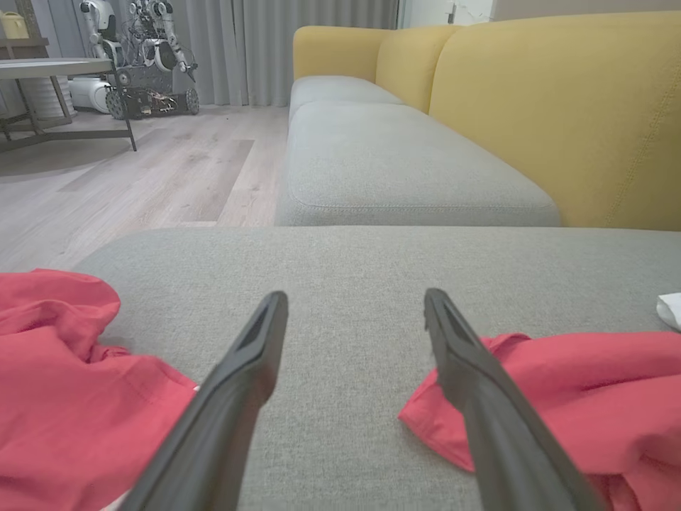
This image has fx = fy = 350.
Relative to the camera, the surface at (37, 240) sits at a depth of 113.5 cm.
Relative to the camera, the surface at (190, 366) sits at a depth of 24.8 cm.
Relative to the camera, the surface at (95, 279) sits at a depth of 26.3 cm.
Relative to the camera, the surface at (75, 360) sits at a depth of 19.9 cm.
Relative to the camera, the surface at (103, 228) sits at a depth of 120.9 cm.
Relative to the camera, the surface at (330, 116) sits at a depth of 114.8 cm.
